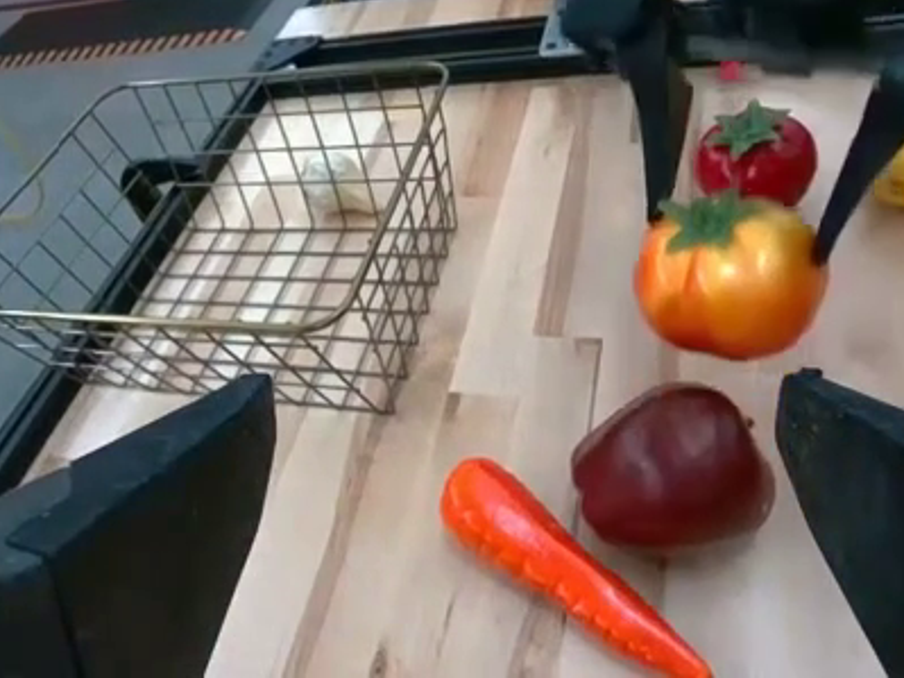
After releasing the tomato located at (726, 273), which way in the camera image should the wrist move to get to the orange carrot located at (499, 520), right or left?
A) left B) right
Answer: A
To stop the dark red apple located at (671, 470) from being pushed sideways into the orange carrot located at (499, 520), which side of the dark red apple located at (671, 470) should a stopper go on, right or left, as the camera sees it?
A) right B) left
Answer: B
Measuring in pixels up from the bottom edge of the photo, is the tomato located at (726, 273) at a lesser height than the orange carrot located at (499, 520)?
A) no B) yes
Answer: A
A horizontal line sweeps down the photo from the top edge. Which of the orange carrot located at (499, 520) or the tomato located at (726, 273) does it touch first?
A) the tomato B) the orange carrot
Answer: A
